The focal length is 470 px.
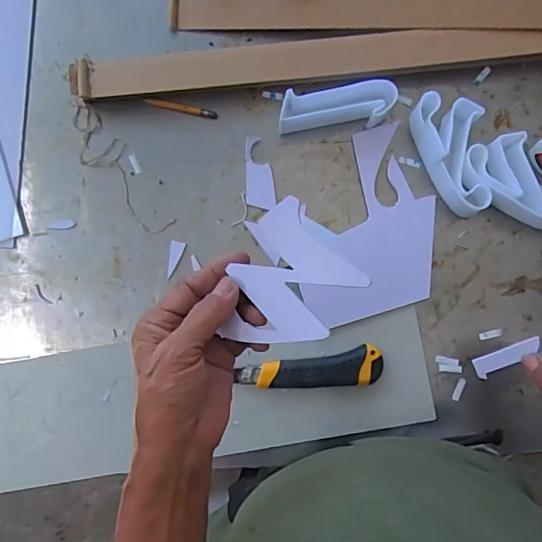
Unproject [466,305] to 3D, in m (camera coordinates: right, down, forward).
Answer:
(0.220, 0.039, 0.530)

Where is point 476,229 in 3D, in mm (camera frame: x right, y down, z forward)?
(234, -48, 535)

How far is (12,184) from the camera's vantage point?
55.2cm

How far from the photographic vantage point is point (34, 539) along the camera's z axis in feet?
3.810

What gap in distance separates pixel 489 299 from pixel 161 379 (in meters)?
0.396

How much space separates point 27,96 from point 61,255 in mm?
197

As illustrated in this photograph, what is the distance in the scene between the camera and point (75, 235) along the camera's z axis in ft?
1.799

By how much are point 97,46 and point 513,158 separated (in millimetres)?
496

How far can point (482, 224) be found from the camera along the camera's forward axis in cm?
53.6

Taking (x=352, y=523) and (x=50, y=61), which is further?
(x=50, y=61)

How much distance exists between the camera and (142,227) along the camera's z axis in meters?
0.544

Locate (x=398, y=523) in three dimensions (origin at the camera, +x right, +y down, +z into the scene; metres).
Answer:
(0.077, 0.152, 0.283)

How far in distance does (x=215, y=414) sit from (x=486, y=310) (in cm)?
35.2

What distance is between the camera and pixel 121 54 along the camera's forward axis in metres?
0.563

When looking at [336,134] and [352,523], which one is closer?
[352,523]

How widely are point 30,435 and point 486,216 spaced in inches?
22.38

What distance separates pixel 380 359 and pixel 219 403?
0.771 feet

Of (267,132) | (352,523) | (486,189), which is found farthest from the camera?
(267,132)

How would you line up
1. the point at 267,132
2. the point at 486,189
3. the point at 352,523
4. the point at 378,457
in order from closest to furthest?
the point at 352,523 < the point at 378,457 < the point at 486,189 < the point at 267,132

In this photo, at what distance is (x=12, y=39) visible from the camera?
1.859ft

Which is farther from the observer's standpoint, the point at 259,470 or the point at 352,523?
the point at 259,470

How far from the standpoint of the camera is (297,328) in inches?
12.29

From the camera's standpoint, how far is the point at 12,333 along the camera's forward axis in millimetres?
537
